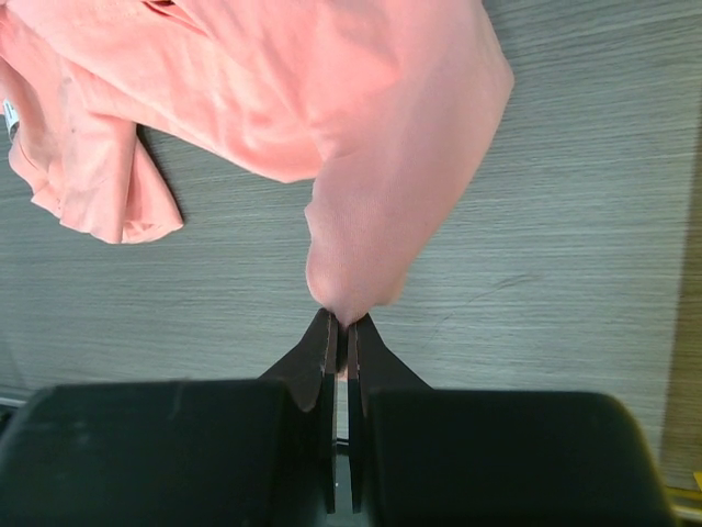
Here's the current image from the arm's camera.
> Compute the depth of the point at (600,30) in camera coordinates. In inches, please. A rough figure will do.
About 8 inches.
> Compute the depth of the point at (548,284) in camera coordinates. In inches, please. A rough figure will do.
About 10 inches.
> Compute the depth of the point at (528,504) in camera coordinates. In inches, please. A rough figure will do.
About 1 inch.
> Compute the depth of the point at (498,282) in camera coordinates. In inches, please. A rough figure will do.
About 11 inches.
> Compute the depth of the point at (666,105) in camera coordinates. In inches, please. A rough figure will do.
About 8 inches.
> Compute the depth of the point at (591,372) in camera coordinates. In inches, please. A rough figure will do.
About 11 inches.
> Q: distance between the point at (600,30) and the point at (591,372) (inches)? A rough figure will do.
About 8 inches.
